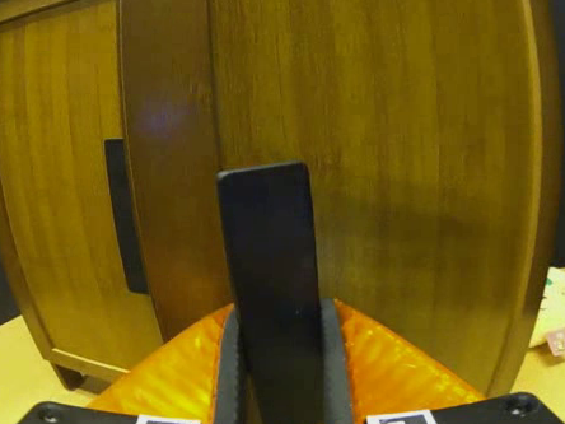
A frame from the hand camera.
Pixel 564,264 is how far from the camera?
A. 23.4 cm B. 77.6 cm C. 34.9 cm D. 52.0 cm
B.
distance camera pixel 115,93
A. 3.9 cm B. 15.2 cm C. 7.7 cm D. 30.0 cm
D.
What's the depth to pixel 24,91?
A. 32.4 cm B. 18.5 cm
A.
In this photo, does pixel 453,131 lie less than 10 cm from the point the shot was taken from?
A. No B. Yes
A.
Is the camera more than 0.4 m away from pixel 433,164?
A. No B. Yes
A.
